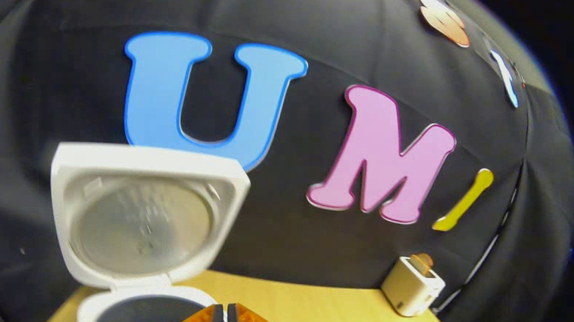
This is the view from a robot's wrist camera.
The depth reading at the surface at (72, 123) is 13 inches.
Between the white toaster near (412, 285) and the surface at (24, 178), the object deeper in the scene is the white toaster near (412, 285).
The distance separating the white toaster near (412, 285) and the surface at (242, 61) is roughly 34 inches.
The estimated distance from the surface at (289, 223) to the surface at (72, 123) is 22 inches.
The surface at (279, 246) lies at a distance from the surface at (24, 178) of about 28 inches.
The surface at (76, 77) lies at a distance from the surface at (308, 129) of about 19 inches.
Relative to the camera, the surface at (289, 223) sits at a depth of 21 inches.
